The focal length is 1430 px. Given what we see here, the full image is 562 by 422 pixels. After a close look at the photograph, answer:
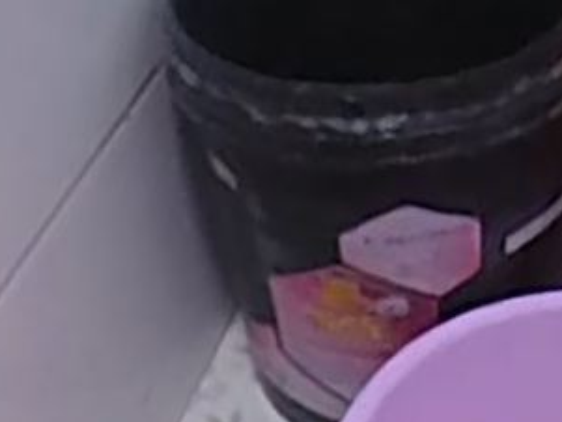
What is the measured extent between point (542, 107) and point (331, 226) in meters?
0.167

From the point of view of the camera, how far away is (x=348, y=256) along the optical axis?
1.009 metres

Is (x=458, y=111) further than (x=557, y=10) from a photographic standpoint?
No

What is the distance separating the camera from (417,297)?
1028mm

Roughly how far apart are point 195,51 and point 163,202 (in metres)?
0.201

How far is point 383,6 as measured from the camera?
1247mm

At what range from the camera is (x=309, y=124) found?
0.927m

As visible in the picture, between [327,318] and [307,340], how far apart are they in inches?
1.82

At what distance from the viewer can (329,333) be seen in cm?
108.8

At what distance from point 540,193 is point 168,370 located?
1.216 feet

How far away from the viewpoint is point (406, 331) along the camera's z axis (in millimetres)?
1059

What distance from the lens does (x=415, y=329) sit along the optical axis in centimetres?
105.2

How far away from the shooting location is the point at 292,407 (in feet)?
3.907

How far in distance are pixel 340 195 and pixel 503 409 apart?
0.205 metres

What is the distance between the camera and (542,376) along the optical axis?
40.39 inches

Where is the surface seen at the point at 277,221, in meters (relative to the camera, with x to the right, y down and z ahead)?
(-0.003, 0.007, 1.023)

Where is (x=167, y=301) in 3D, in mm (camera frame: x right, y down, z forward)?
(-95, 75, 1190)

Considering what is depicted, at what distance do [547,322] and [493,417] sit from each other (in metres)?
0.079

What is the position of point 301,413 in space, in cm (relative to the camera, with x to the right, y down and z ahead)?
(1.7, 16.7, 118.7)
